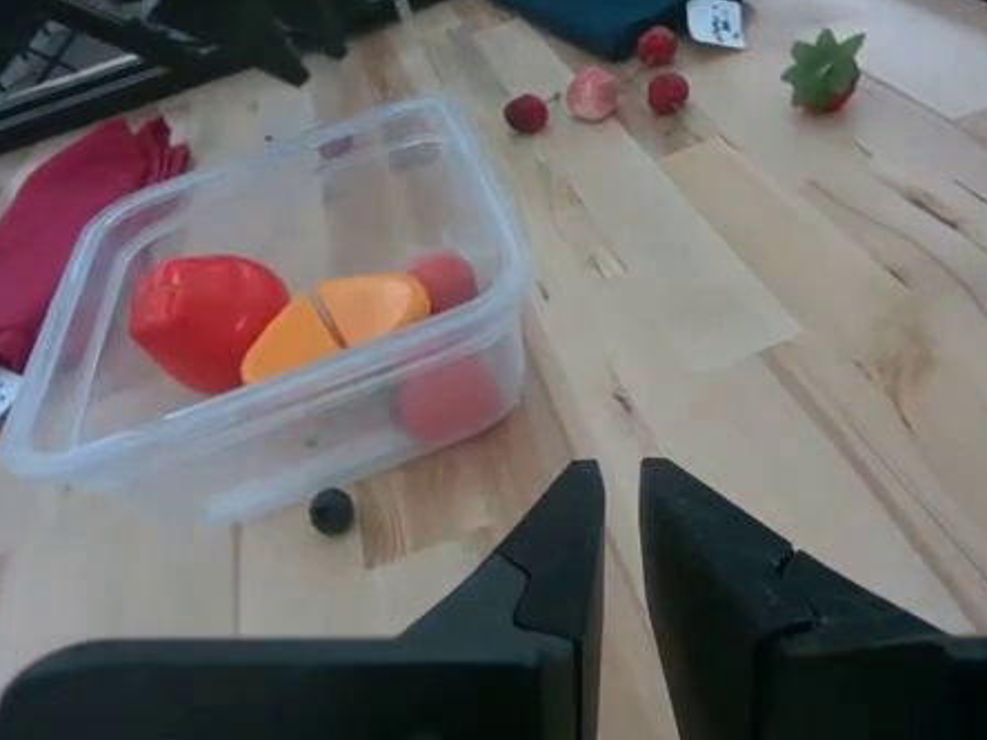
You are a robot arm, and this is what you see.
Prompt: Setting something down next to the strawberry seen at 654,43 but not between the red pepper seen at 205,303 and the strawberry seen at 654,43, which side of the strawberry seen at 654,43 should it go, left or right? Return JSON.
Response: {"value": "right"}

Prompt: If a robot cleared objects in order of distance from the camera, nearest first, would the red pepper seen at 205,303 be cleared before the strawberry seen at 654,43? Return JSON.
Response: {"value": "yes"}

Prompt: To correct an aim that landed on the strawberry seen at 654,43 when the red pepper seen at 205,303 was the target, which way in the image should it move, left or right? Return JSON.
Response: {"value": "left"}

